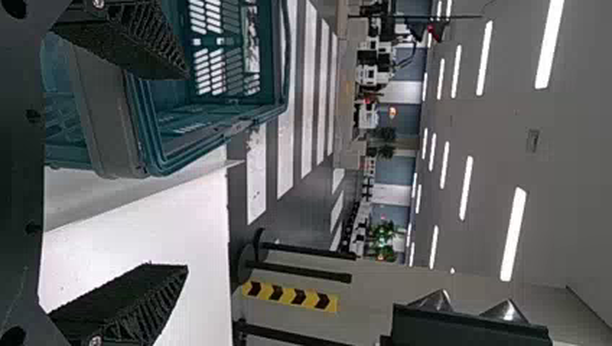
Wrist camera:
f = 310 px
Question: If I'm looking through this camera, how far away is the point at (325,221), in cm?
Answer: 639.1 cm

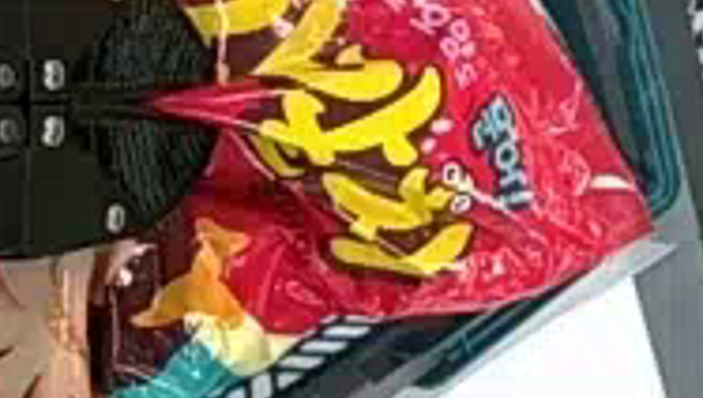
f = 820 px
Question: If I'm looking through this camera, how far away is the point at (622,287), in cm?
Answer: 50.0 cm

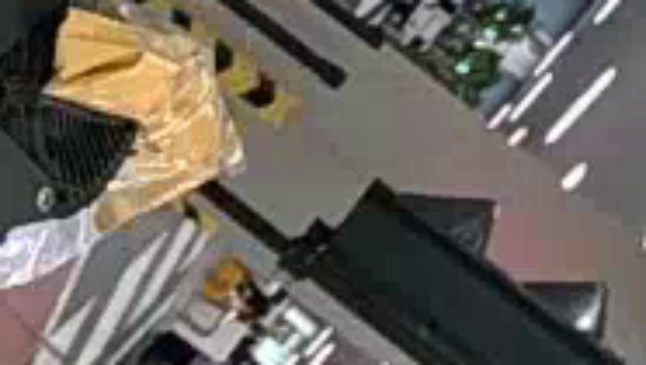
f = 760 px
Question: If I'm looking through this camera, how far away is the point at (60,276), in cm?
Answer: 486.7 cm

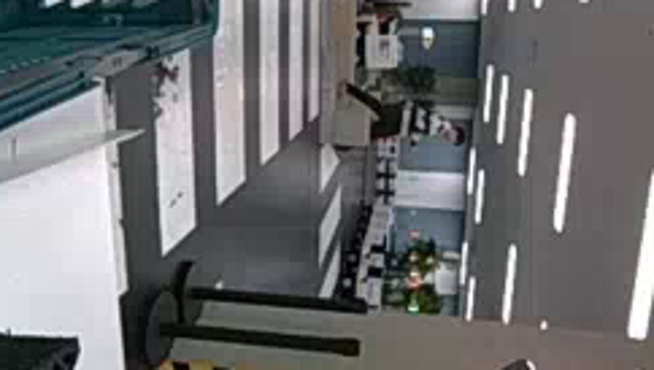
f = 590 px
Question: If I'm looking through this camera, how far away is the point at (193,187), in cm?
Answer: 290.8 cm

